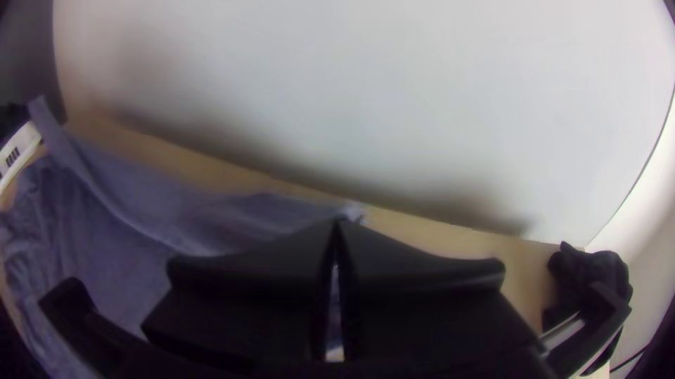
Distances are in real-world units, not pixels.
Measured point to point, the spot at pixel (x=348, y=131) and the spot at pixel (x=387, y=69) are 117 millimeters apart.
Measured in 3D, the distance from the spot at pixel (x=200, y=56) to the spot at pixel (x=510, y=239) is 589 millimeters.
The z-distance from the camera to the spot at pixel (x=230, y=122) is 412 millimeters.
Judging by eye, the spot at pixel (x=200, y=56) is 343 millimeters from the camera.
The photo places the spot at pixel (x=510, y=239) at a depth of 283 millimeters.
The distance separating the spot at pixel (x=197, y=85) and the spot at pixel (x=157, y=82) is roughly 124 millimeters.
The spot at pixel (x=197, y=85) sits 379 millimeters from the camera.
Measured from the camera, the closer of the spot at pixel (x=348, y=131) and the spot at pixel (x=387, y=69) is the spot at pixel (x=387, y=69).
